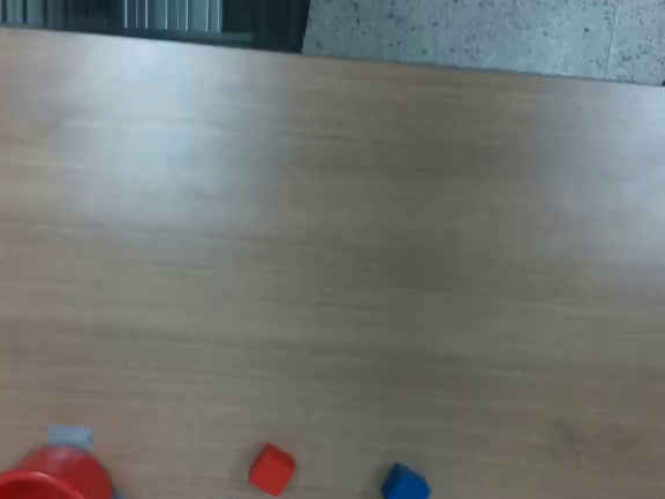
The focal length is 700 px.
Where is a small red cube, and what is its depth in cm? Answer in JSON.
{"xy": [271, 471], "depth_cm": 51.9}
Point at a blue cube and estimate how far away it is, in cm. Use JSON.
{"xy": [405, 490], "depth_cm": 52.3}
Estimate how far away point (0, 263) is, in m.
0.524
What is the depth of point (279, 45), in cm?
82.3
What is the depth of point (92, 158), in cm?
51.6
